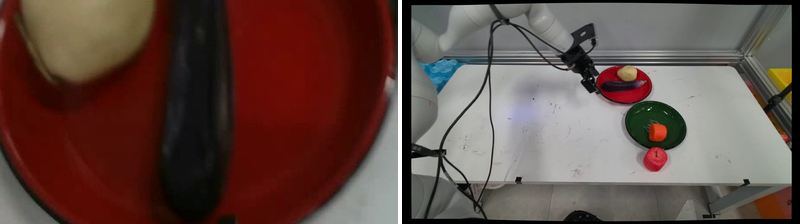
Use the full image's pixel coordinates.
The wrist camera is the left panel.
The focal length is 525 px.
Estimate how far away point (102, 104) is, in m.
0.34
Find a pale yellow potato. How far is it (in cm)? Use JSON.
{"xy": [87, 1], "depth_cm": 28.5}
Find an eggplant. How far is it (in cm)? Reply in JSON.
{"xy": [195, 76], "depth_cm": 30.3}
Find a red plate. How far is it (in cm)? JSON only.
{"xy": [320, 58], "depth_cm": 33.0}
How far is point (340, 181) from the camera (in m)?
0.29
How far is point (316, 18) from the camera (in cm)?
33.4
